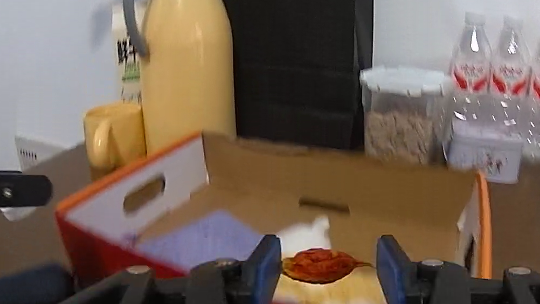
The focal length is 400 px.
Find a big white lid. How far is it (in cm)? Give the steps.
Location: (389, 80)
Opposite edges: (360, 76), (450, 86)
Apparent size = sqrt((450 - 360)**2 + (86 - 76)**2) = 91 px
Real size ~ 12.4 cm
Depth = focal length * real size / apparent size = 400 * 12.4 / 91 = 54.5 cm
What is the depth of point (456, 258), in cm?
35.1
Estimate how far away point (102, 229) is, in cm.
32.3
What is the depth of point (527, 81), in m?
0.547
